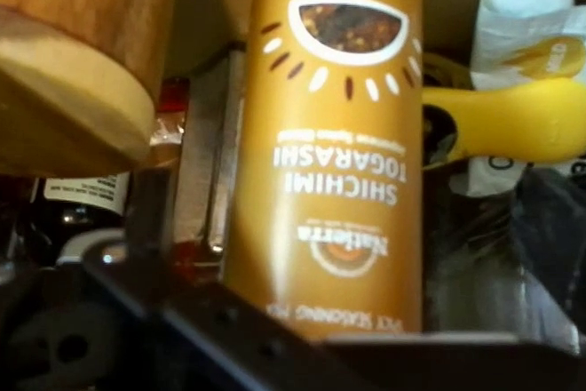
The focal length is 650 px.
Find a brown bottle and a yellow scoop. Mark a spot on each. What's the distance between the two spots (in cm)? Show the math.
Brown bottle: pixel (330, 129), depth ≈ 15.1 cm
Yellow scoop: pixel (516, 120), depth ≈ 21.0 cm
Offset in the image plane ≈ 6.9 cm
Depth offset = 21.0 - 15.1 = 5.9 cm
Distance = √(offset in the image plane² + depth offset²) = √(6.9² + 5.9²) = 9.1 cm
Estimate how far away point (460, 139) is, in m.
0.217
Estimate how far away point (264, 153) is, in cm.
15.6
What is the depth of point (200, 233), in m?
0.234
